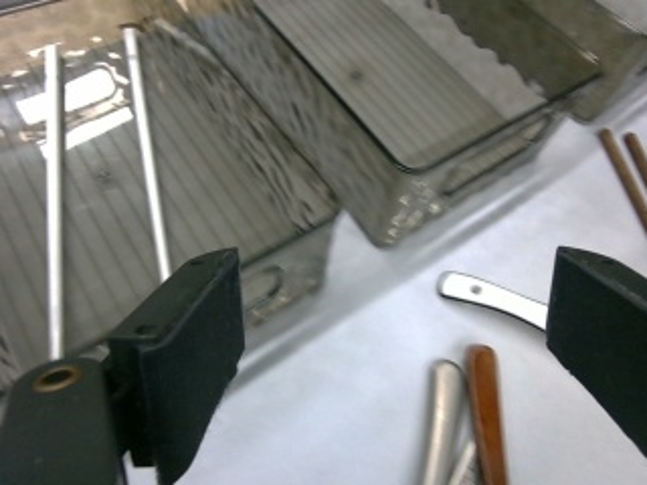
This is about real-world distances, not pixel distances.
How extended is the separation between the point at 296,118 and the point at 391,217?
0.294ft

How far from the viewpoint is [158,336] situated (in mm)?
68

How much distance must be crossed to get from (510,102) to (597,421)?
0.214 metres

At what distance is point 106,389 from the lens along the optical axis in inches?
2.54

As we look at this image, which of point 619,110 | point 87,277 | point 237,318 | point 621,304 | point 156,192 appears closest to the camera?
point 621,304

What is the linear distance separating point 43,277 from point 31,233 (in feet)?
0.097

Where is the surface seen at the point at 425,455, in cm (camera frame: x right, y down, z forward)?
(4.9, 10.2, 20.4)

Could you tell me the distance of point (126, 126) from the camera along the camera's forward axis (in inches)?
11.43

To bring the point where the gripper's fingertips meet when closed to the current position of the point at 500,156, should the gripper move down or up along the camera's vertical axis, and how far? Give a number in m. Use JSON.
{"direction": "up", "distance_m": 0.058}

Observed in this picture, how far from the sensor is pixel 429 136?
0.996 feet

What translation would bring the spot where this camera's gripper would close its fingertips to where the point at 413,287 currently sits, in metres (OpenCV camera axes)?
(0.033, 0.019, 0.138)

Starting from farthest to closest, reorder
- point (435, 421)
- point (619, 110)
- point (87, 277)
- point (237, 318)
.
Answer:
point (619, 110), point (87, 277), point (435, 421), point (237, 318)

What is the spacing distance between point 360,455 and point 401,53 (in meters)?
0.288

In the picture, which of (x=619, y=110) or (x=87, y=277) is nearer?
(x=87, y=277)

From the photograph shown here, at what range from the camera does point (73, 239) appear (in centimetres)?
25.1

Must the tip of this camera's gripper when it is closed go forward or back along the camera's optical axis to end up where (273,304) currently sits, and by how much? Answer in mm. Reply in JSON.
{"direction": "forward", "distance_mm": 109}

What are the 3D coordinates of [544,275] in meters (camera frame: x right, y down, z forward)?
(0.136, 0.021, 0.259)

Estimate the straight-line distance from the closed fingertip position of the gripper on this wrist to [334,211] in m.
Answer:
0.074

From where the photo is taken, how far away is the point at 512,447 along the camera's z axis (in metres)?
0.212

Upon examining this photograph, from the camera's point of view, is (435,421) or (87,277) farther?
(87,277)

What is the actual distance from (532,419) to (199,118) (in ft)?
0.886

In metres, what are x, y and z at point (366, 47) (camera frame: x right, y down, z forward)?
(0.035, -0.154, 0.343)

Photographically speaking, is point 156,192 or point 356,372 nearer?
point 356,372

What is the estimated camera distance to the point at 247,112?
226 millimetres

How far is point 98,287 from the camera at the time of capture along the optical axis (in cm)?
23.8

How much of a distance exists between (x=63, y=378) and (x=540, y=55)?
30.0cm

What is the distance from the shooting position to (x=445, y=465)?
0.664 ft
